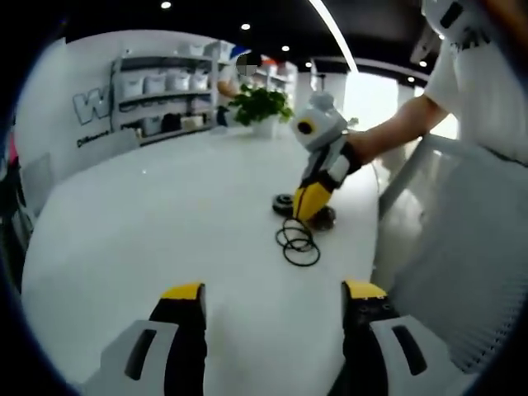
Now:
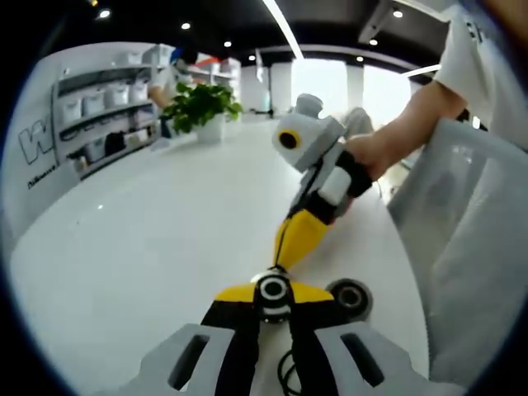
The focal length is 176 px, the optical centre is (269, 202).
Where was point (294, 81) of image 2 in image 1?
[347, 93]
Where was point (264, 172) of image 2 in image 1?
[299, 162]
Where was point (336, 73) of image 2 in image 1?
[387, 91]
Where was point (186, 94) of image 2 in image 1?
[248, 94]
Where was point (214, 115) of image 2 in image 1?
[269, 116]
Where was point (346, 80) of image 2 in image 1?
[397, 99]
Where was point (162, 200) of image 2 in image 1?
[225, 165]
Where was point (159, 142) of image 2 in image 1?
[219, 128]
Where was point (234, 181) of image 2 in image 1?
[278, 163]
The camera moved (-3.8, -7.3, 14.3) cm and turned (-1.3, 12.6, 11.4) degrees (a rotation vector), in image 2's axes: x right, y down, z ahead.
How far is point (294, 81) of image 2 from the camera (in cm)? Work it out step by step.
Match in image 1: (347, 93)
Lens distortion: too large to triangulate
Estimated depth ≈ 418.6 cm
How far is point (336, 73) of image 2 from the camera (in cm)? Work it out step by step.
Match in image 1: (387, 91)
Lens distortion: too large to triangulate
Estimated depth ≈ 368.8 cm
